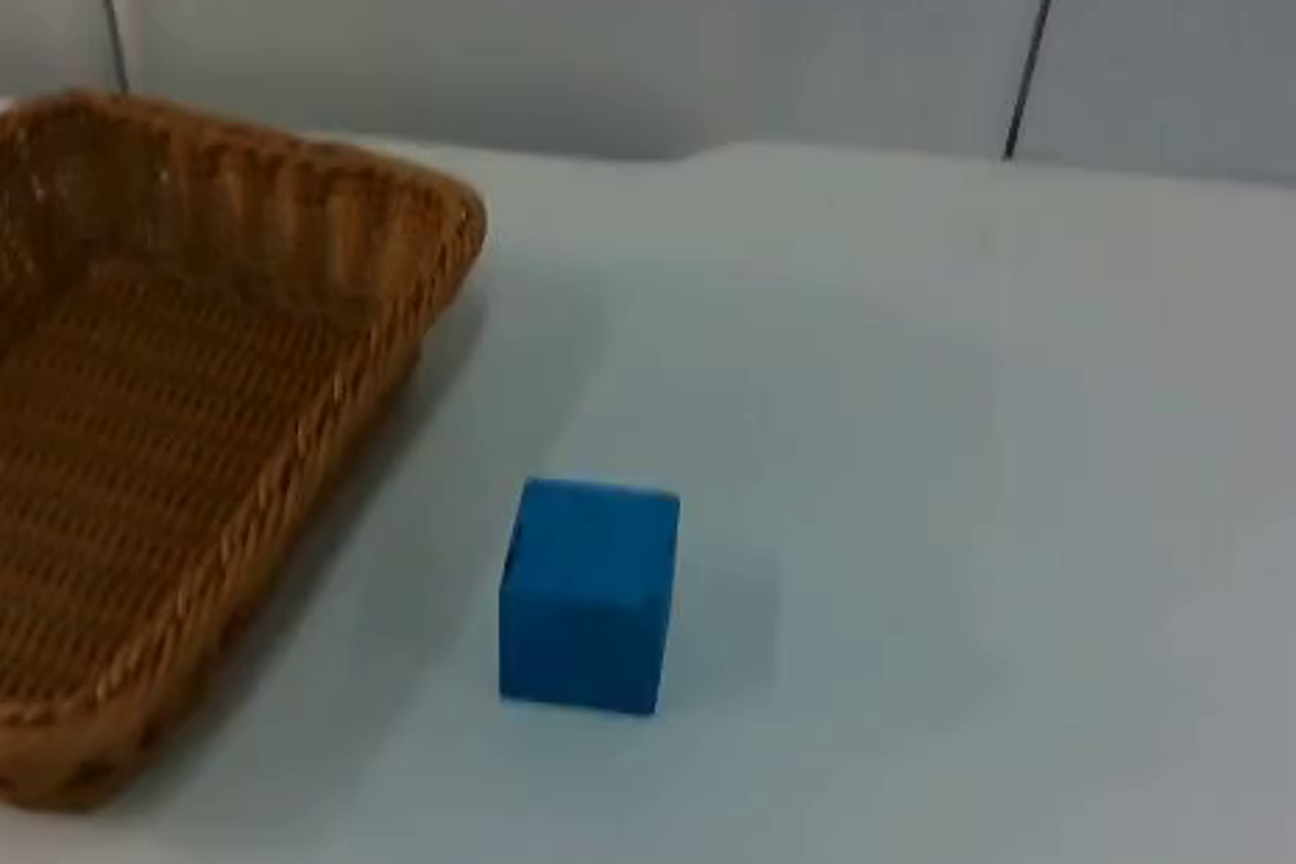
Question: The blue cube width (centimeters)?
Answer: 4.9cm

